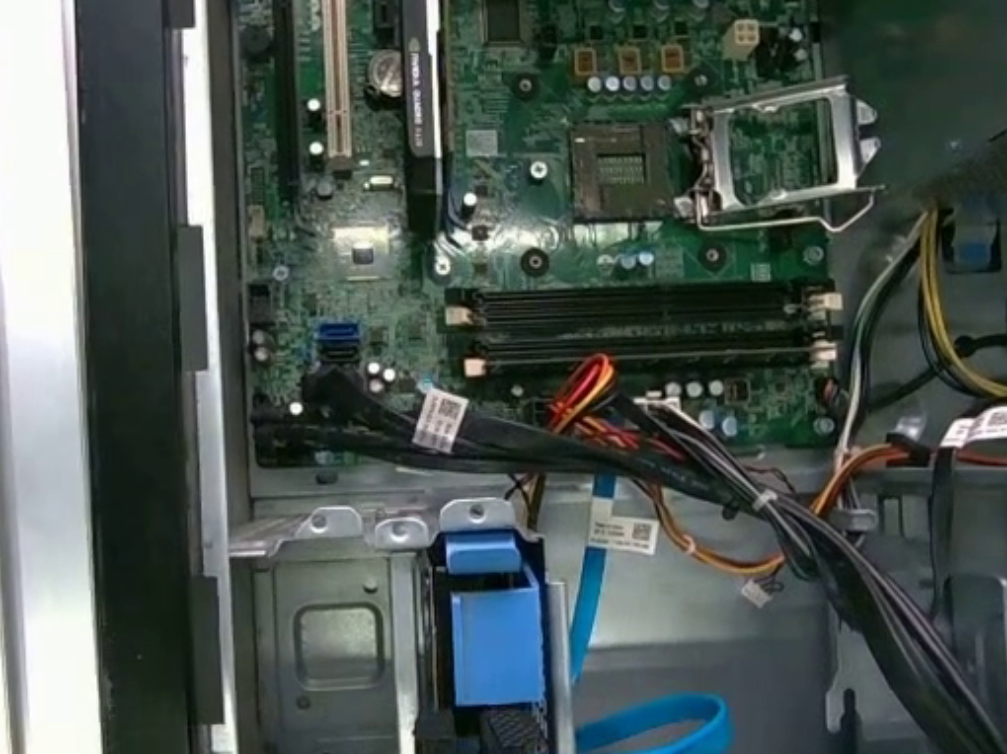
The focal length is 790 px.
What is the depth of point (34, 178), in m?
0.337
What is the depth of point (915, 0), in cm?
27.8
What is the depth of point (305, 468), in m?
0.326
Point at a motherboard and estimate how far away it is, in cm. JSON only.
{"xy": [496, 196], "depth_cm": 32.5}
